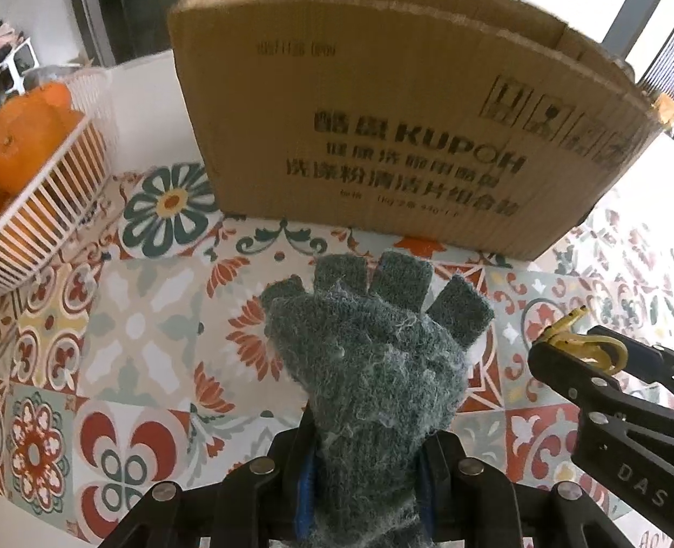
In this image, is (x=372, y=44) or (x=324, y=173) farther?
(x=324, y=173)

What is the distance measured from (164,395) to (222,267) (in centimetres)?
8.8

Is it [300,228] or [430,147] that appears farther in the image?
[300,228]

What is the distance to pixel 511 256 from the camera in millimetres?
219

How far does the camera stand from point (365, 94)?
128 mm

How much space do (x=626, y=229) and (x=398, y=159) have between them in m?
0.298

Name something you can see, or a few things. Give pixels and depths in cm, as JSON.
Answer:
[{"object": "fuzzy green fingerless glove", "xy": [375, 375], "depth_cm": 8.7}, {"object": "cardboard box", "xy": [397, 132], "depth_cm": 14.5}]

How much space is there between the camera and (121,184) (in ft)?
0.803

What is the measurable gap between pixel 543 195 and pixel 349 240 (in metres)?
0.126

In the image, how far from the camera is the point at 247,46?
0.111 m

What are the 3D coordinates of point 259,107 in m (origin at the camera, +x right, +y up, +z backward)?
(-0.037, 0.079, -0.140)

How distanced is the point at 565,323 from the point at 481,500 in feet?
0.426

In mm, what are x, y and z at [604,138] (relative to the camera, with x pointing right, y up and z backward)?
(122, 71, -110)

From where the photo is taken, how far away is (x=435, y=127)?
13.7 cm

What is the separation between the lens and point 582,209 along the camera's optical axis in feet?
0.511

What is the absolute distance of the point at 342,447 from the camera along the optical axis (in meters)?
0.079

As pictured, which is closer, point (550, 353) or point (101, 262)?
point (550, 353)

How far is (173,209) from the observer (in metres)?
0.231
